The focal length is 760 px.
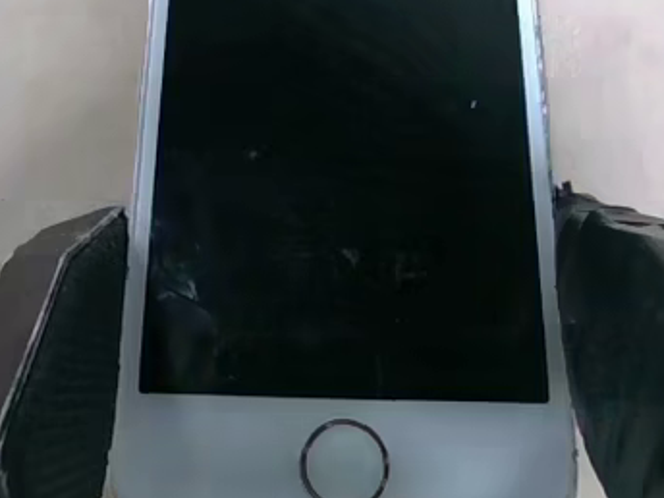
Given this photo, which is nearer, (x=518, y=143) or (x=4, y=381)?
(x=4, y=381)

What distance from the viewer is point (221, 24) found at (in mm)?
102

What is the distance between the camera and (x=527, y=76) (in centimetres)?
10.5

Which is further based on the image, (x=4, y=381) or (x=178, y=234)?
(x=178, y=234)

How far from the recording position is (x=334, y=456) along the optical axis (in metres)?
0.091

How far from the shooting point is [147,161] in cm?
9.7

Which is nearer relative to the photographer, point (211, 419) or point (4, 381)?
point (4, 381)

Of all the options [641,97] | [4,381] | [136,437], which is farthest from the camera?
[641,97]

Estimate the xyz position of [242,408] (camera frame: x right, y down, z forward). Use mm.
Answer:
(-11, 19, 91)

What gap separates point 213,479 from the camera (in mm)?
89

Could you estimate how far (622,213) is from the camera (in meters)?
0.094

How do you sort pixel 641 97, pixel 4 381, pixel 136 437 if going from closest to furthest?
pixel 4 381 → pixel 136 437 → pixel 641 97

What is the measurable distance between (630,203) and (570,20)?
0.030 metres

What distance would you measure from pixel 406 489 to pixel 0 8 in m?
0.087

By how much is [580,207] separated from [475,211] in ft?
0.043

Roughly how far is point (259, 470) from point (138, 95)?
0.177 ft

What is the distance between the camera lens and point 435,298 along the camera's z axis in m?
0.096

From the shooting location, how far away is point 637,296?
0.269 ft

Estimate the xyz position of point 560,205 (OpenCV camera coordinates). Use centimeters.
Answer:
(3.0, -0.6, 10.3)

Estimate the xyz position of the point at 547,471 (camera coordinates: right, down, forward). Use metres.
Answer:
(0.024, 0.025, 0.092)

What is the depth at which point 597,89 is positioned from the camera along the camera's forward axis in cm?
11.7
